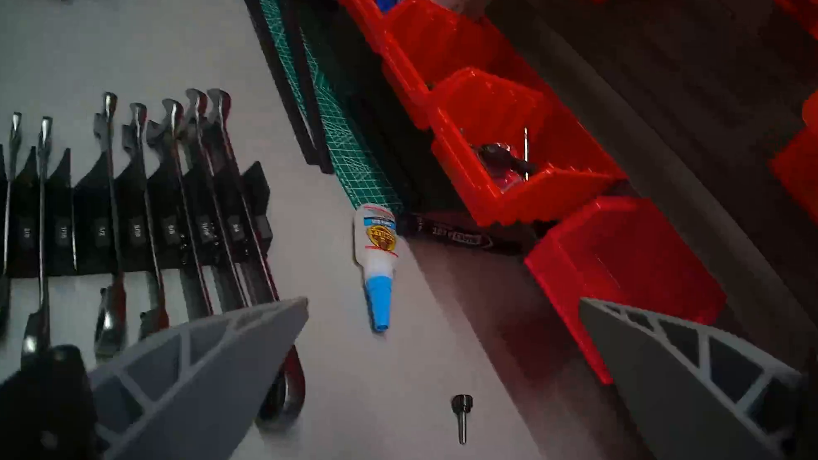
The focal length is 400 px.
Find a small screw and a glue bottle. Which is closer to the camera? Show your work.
Small screw: pixel (461, 410), depth ≈ 27.1 cm
Glue bottle: pixel (376, 264), depth ≈ 29.9 cm
Depths: 27.1 < 29.9
Answer: small screw
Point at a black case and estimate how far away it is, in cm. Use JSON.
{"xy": [63, 224], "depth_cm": 17.1}
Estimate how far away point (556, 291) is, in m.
0.26
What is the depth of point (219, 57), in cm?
37.5
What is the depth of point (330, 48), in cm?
52.5
